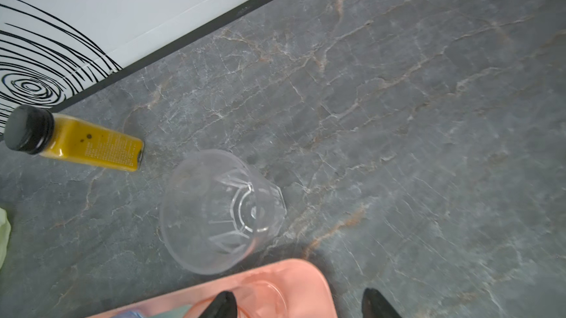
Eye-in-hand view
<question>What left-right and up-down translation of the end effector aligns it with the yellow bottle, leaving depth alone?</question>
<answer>Adjust 23 cm to the left and 2 cm up.</answer>
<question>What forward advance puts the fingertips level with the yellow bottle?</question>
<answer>That'd be 15 cm.</answer>
